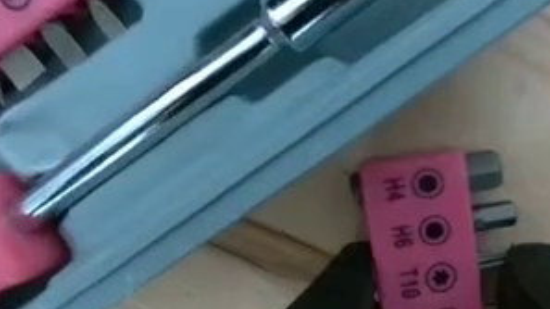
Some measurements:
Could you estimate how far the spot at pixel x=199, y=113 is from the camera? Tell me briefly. Somewhere near 7.9 cm.
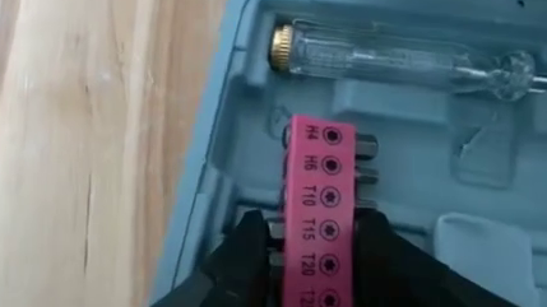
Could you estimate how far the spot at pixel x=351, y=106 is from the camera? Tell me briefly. Somewhere near 10.2 cm.
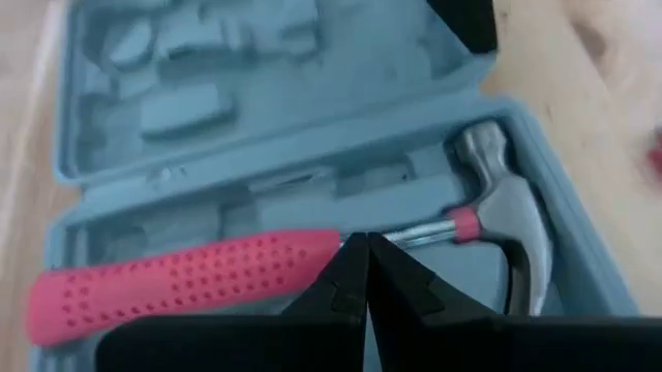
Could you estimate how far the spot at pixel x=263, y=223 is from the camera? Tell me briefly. Somewhere near 13.5 cm.
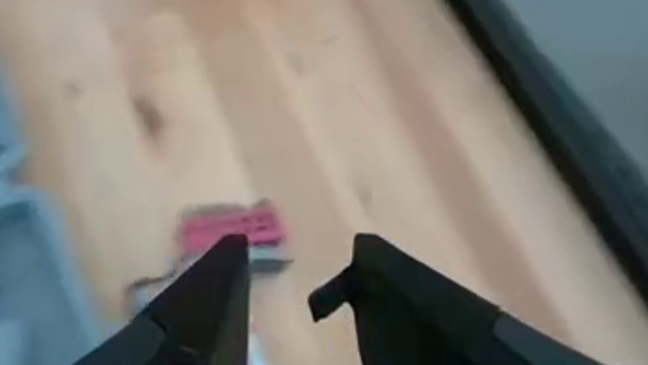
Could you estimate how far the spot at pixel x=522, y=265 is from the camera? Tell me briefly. Somewhere near 34.4 cm.
